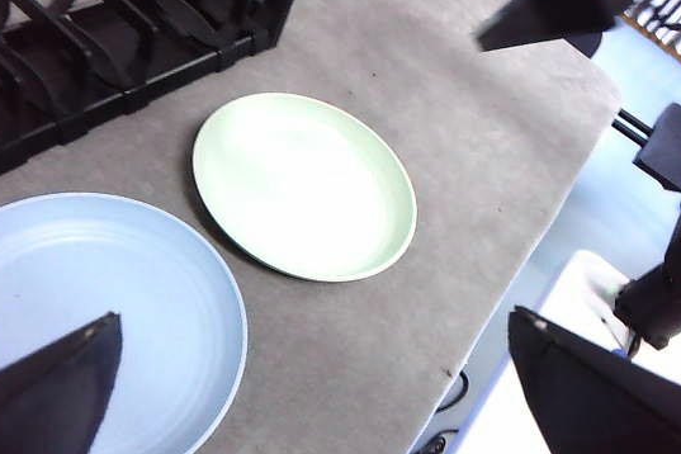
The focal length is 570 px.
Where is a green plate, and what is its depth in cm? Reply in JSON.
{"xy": [304, 187], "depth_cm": 50.9}
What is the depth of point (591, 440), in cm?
10.2
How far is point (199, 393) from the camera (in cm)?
36.3
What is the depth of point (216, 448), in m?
0.358
